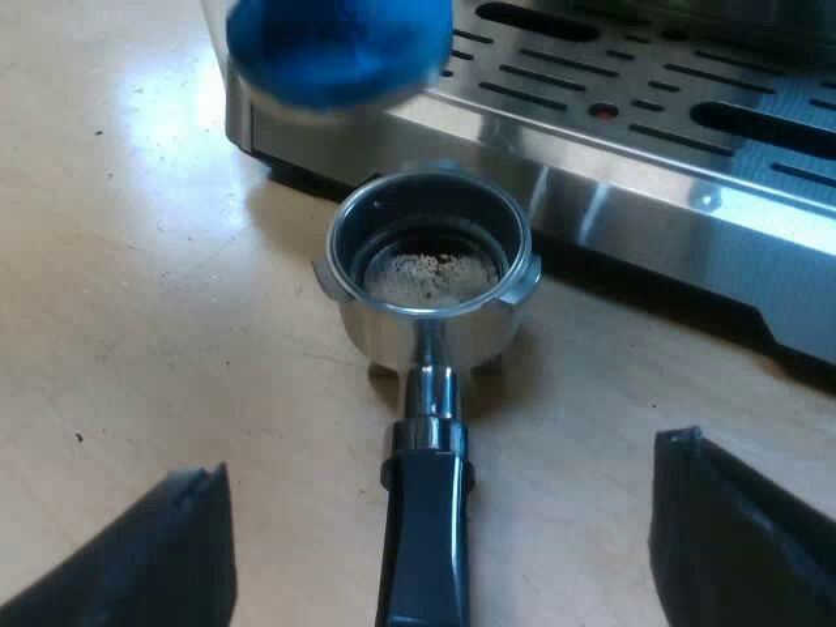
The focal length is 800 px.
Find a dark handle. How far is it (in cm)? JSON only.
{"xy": [427, 482], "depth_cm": 20.7}
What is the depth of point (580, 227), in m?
0.280
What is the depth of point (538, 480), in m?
0.247
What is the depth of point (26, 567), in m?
0.232
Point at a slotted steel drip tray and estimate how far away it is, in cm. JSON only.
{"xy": [662, 143], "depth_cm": 27.4}
